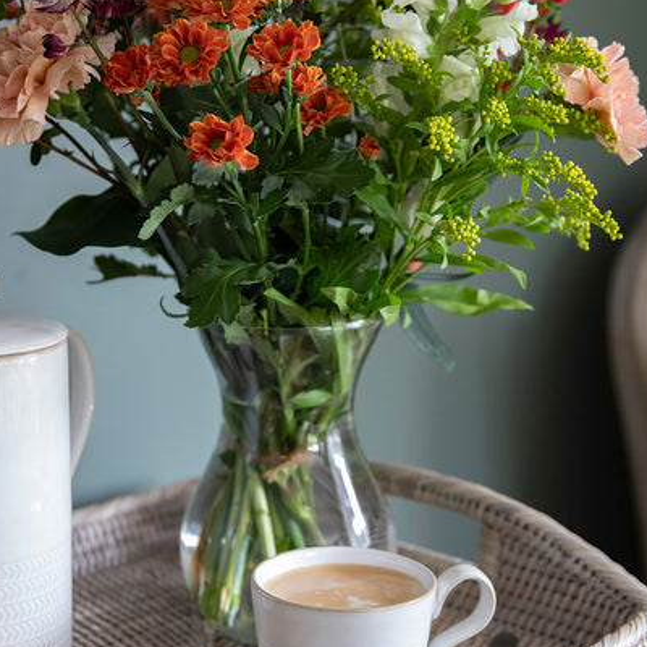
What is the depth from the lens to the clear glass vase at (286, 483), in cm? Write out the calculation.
Edges: (254, 331), (254, 645)
Physical size parallel to the image plane ≈ 22.9 cm
Apparent size = 645 - 331 = 314 px
Focal length ≈ 1120 px
Distance = focal length · physical size / apparent size = 1120 · 22.9 / 314 = 81.7 cm
